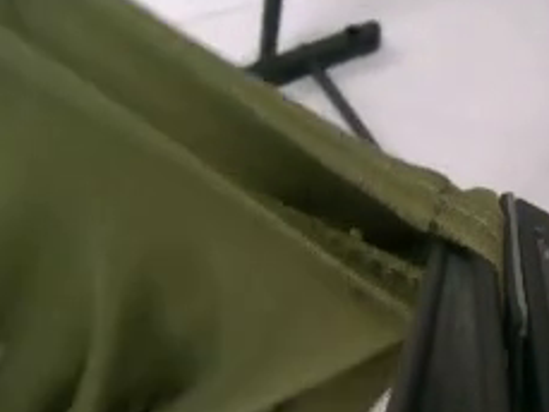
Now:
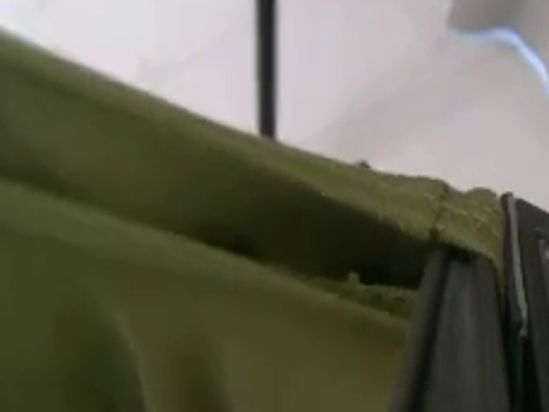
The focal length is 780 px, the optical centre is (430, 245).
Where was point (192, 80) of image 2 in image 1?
out of view
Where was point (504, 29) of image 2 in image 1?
out of view
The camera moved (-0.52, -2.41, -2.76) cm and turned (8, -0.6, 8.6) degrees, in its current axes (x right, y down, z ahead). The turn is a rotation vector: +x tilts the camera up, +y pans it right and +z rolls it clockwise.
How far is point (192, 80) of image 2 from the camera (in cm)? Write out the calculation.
Match in image 1: out of view, so can't triangulate
Depth ~ 139.3 cm
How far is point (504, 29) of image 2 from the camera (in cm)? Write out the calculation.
Match in image 1: out of view, so can't triangulate
Depth ~ 159.8 cm
